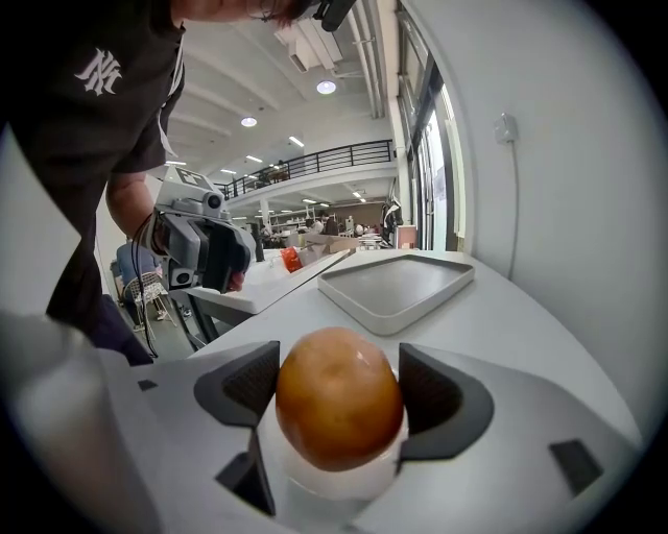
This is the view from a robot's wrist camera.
Tell me if the large grey tray is nearer to the camera than 0.2 metres. It may not be in the frame, in which case answer "absent". Answer: nope
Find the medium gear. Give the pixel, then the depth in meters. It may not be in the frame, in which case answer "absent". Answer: absent
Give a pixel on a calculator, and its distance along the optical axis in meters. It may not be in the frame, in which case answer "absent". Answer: absent
